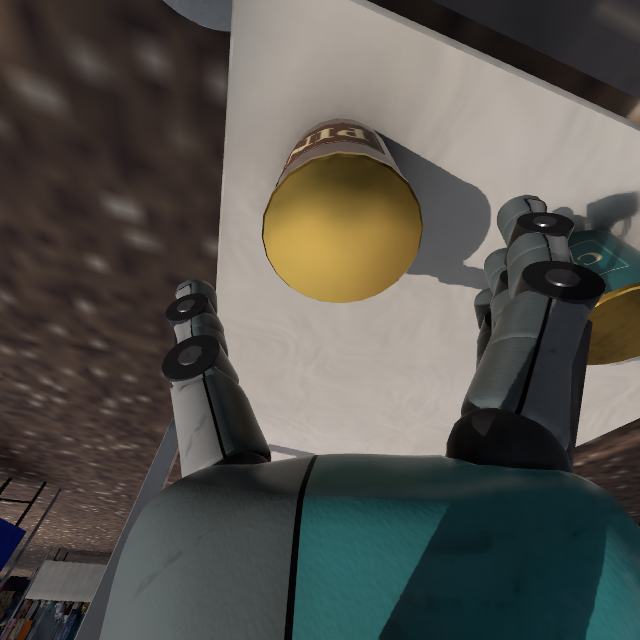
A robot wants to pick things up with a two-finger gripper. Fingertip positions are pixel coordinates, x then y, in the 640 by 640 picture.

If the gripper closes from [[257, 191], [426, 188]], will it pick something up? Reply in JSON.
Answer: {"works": true}

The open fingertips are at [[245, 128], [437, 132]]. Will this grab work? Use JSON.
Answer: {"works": false, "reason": "slips"}

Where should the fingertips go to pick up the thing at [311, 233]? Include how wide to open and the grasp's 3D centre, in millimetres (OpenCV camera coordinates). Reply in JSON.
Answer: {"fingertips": [[262, 220], [421, 205]], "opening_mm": 90, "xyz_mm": [11, -60, 161]}

